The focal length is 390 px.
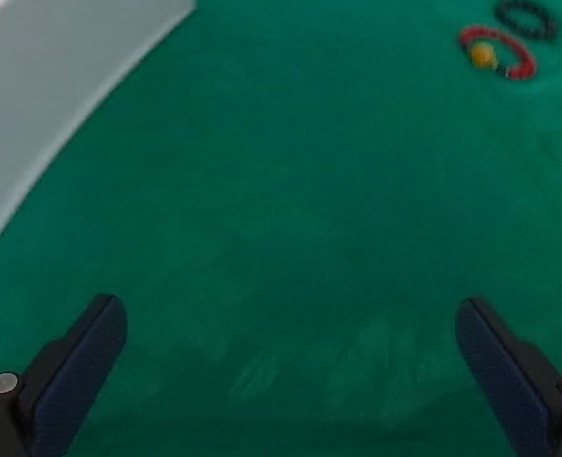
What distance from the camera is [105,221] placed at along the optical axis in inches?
6.89

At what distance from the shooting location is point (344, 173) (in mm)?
187

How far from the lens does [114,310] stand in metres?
0.104

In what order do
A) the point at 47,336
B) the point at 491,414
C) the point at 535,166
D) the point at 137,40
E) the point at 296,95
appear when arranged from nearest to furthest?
the point at 491,414, the point at 47,336, the point at 535,166, the point at 296,95, the point at 137,40

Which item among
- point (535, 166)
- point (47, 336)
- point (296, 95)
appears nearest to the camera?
point (47, 336)

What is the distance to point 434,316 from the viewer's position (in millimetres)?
143

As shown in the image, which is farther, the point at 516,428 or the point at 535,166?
the point at 535,166

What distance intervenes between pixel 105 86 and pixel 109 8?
0.053m

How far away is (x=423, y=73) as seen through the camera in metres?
0.234

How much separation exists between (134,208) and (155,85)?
101 millimetres

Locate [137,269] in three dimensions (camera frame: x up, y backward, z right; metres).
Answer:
(-0.018, -0.160, -0.061)

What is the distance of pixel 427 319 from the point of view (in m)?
0.143

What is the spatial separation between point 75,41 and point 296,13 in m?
0.178

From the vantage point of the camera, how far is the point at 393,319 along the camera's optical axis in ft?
0.472

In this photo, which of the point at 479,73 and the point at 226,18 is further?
the point at 226,18

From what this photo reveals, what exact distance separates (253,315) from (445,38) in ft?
0.832

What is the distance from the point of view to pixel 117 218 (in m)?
0.175

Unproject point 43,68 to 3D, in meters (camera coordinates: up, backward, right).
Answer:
(0.084, -0.176, -0.132)

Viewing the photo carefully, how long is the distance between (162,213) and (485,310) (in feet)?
0.458

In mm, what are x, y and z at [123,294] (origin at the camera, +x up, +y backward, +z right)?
(-28, -153, -65)

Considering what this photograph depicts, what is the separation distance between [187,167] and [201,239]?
45 millimetres

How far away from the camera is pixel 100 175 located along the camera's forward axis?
19.1 cm

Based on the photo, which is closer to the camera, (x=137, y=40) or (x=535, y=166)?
(x=535, y=166)
